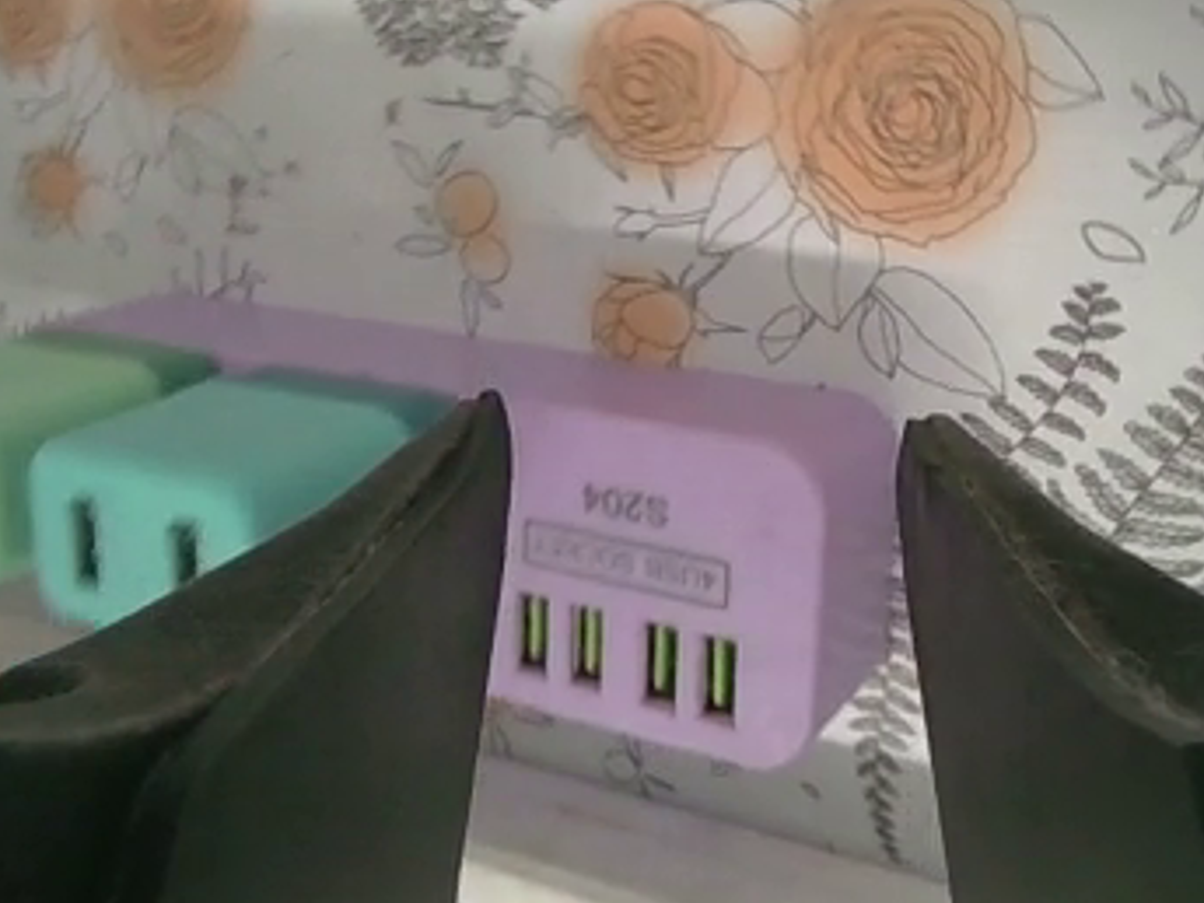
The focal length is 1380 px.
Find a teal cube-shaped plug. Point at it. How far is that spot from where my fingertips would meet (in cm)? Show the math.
Where the fingertips would meet: pixel (701, 441), depth ~ 14.9 cm
Teal cube-shaped plug: pixel (225, 484), depth ~ 17.2 cm
Ahead = object depth - fingertip depth = 17.2 - 14.9 = 2.3 cm
Right of the fingertips ~ -6.0 cm
Down from the fingertips ~ 0.9 cm
Straight-line distance = sqrt(ahead**2 + right**2 + down**2) = sqrt(2.3**2 + (-6.0)**2 + 0.9**2) = 6.5 cm
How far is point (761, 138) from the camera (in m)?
0.21
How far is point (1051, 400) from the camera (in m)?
0.20
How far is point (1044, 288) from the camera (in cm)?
19.9
